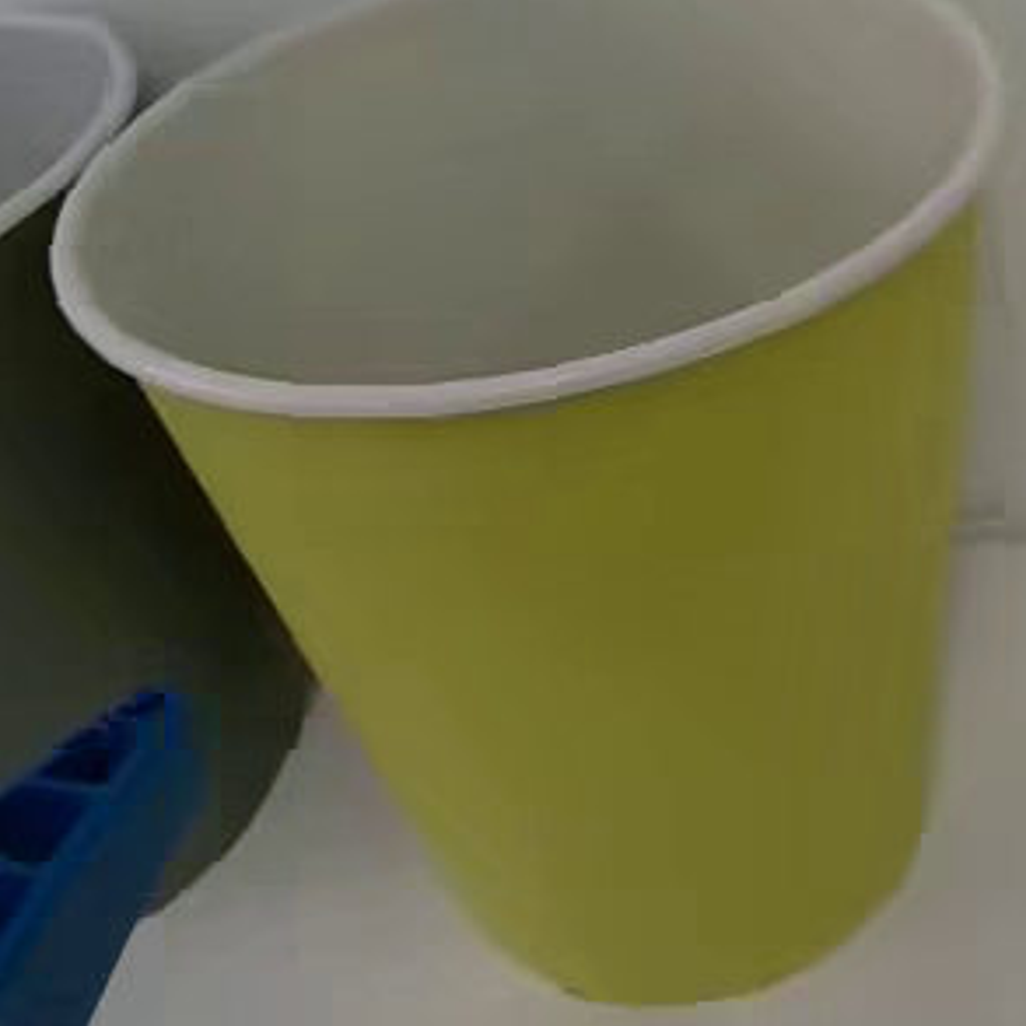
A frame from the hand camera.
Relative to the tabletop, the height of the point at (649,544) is 18.4 centimeters.
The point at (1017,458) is 3.3 centimeters above the tabletop.
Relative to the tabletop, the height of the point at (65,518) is 14.7 centimeters.
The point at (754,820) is 8.0 centimeters above the tabletop.
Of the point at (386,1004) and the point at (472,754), the point at (386,1004) is lower.
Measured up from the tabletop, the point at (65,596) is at 12.5 centimeters.
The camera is 35.6 centimeters above the tabletop.
